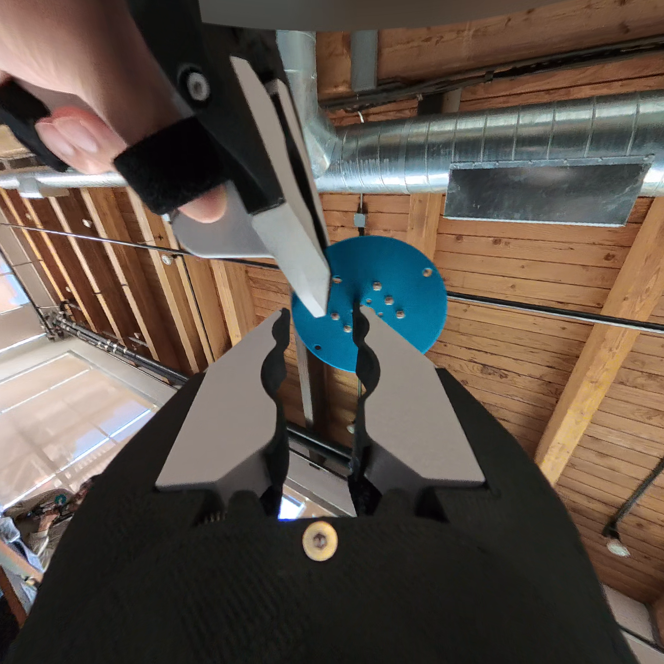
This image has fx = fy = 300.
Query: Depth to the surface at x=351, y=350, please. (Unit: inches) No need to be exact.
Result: 7
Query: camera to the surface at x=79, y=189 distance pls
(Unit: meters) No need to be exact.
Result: 4.14
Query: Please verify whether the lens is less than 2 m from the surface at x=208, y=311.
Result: no
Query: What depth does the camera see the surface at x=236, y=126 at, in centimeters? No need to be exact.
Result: 8
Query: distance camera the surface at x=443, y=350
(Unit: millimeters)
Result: 2645
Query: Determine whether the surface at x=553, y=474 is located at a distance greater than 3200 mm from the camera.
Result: no
